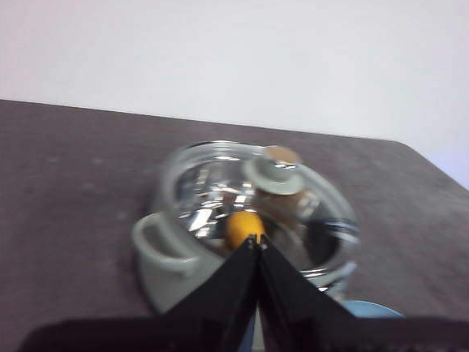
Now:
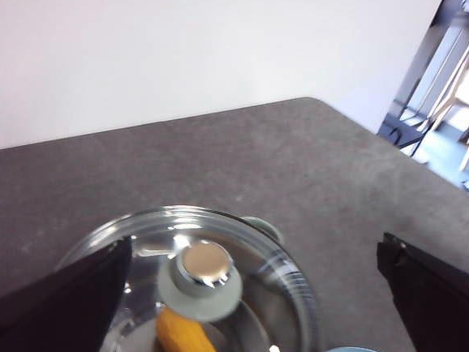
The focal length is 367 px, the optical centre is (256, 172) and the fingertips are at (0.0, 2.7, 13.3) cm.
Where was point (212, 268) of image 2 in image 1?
[285, 159]
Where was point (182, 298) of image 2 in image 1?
[259, 176]
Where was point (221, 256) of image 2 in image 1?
[293, 157]
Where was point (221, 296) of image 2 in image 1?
[285, 183]
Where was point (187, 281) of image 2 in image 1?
[267, 163]
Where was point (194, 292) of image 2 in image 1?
[269, 171]
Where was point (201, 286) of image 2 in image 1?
[275, 166]
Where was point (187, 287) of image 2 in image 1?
[266, 168]
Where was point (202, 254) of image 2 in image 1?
[280, 151]
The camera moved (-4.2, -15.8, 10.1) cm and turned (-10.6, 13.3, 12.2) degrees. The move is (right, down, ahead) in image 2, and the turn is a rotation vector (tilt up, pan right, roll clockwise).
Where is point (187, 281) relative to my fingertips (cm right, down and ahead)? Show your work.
Same point in image 1: (267, 163)
Lens distortion: small
Corrected for the turn = (267, 163) rotated by (10.6, -13.3, -12.2) degrees = (171, 100)
Shift in y = 100 - 281 = -181 px
Pixels from centre = 100 - 172 = -72 px
Depth = (focal length · move down - pixels from centre · move ahead) / shift = (367 · (-15.8) - (-72) · 10.1) / (-181) = (-5798.6 - (-727.2)) / (-181) = -5071.4 / (-181) = 28.0 cm
Right of the camera = (x - centre x) · depth / focal length = (187 - 256) · 28.0 / 367 = -5.3 cm
Down from the camera = (y - centre y) · depth / focal length = (281 - 172) · 28.0 / 367 = 8.3 cm
Offset = (right, down, depth) - fingertips = (-5.3, 8.3, 28.0) - (0.0, 2.7, 13.3) = (-5.3, 5.6, 14.7) cm
Would closing now pinch that exact spot? no
